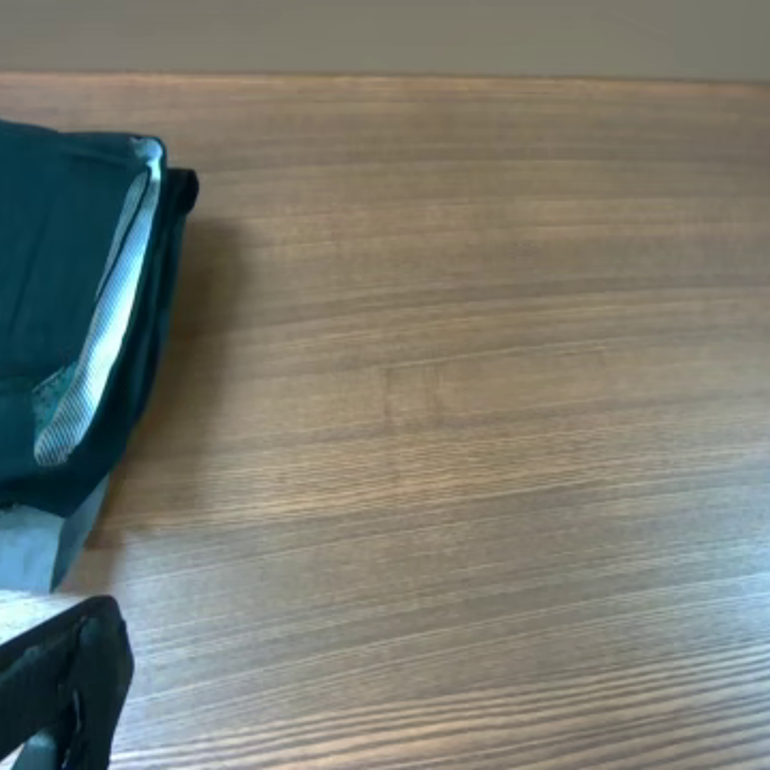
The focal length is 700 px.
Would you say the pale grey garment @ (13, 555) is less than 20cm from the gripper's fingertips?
no
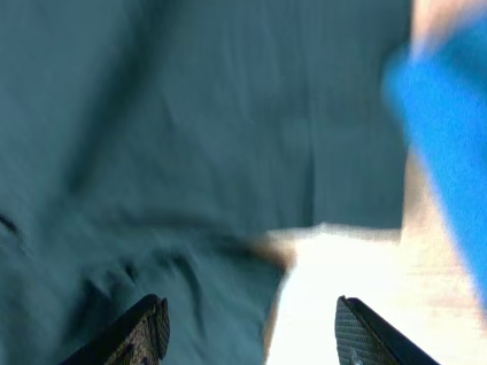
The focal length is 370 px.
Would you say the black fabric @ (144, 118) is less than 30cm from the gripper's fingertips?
yes
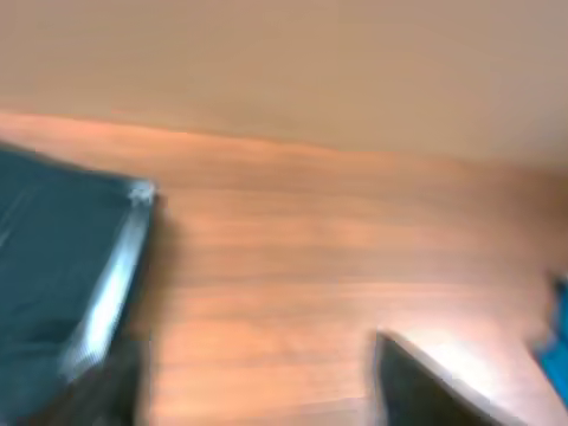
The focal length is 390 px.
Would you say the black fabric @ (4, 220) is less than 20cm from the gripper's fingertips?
no
